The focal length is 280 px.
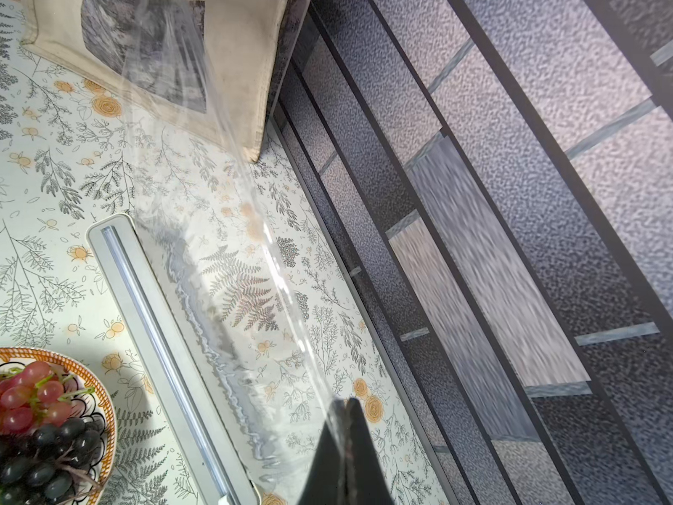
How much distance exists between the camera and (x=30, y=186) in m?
0.374

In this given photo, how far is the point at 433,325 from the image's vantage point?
49.1 cm

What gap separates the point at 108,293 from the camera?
37.0 centimetres

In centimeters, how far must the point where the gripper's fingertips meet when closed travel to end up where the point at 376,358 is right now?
47.1

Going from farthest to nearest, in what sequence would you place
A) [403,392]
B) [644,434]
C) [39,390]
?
1. [403,392]
2. [644,434]
3. [39,390]

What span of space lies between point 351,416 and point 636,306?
1.278 ft

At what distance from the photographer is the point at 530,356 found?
0.390m

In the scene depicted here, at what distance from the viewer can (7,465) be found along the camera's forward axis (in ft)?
0.796

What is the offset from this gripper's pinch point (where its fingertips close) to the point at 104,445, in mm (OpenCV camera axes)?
(-239, 132, 196)

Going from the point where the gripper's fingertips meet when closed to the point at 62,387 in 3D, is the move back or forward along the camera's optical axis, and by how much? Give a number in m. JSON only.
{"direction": "forward", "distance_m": 0.194}

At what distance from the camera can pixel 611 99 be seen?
27.7cm

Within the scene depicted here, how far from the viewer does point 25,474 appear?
24.6 cm

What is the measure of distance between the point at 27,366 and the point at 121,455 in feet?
0.424

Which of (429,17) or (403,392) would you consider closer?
(429,17)

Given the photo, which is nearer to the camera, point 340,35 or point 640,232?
point 640,232

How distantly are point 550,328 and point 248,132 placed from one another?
0.561 meters

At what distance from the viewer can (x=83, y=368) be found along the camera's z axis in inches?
11.94

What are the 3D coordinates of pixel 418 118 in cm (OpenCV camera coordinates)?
(12.3, -18.7, 42.3)

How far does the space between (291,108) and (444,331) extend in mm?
523

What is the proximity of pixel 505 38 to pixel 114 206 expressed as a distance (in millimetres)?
550

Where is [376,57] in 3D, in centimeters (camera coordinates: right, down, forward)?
(6.3, -28.7, 44.6)

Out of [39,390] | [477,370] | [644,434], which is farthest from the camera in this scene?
[477,370]

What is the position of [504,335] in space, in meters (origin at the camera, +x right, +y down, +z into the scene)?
(0.247, 0.114, 0.409)

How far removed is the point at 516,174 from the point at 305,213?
37.6 cm

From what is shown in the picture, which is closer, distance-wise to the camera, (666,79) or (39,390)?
(666,79)

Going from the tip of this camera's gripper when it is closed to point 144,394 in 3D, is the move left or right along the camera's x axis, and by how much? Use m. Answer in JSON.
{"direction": "left", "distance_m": 0.237}

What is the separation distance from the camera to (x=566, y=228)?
32.9cm
